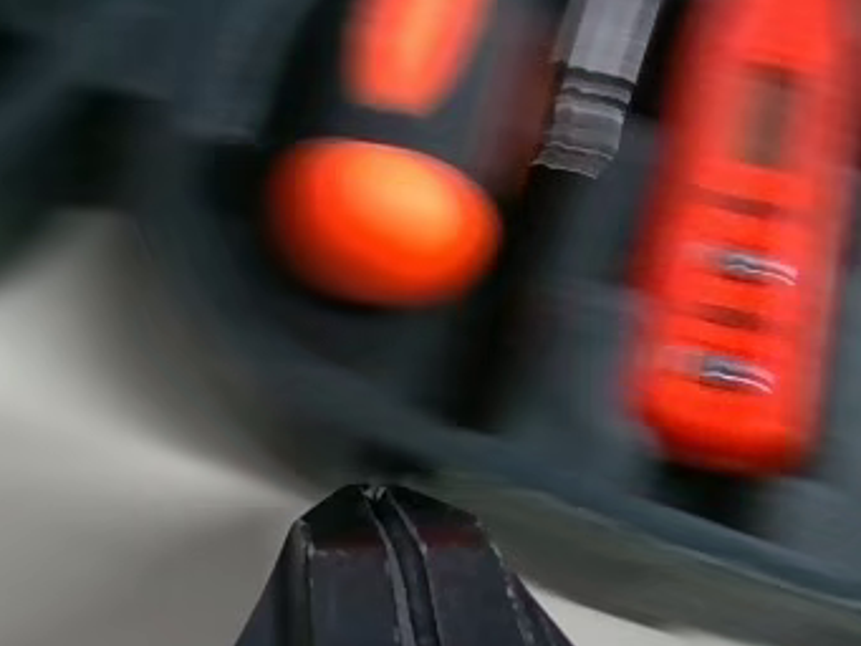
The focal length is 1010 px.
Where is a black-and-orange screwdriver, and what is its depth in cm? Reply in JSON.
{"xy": [392, 187], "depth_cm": 10.3}
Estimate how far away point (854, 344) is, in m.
0.110
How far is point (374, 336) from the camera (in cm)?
10.6
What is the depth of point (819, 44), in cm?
12.2
